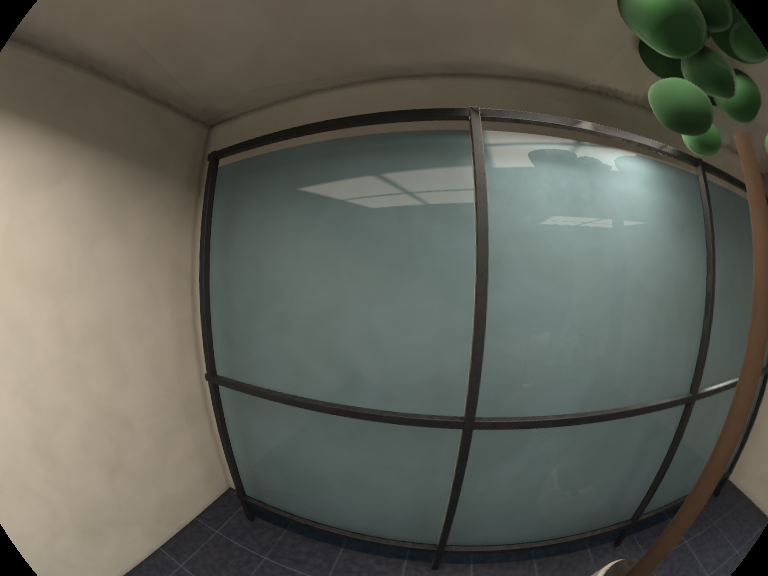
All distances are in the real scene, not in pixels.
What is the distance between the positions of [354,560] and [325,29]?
118.41 inches

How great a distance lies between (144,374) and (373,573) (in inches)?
75.27

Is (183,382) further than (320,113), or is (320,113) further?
(183,382)

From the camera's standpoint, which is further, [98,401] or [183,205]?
[183,205]

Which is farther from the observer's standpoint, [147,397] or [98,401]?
[147,397]

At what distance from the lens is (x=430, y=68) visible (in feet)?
3.611

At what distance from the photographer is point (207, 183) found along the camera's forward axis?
4.031ft

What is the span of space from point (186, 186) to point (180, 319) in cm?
91.1

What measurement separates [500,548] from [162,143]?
128.33 inches

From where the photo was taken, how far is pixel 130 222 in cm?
104.2

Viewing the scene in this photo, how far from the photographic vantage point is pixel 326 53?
0.978 meters

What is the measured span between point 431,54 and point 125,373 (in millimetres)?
2390

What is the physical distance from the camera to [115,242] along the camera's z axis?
95.6 cm

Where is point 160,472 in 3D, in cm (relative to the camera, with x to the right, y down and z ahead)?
(-149.6, 123.5, 106.9)

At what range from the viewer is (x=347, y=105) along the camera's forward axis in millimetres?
1279

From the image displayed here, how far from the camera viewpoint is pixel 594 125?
79.1cm

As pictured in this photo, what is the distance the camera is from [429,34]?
33.13 inches

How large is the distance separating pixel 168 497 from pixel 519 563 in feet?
8.044

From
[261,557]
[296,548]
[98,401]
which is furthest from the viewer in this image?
[296,548]

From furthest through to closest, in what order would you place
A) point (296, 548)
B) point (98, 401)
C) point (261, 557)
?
1. point (296, 548)
2. point (261, 557)
3. point (98, 401)

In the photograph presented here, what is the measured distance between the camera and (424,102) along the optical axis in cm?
118.7

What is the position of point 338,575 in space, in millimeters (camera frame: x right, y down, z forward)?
(-290, 1833, 1012)

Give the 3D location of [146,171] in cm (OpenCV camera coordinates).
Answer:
(-143.4, -70.4, 108.6)
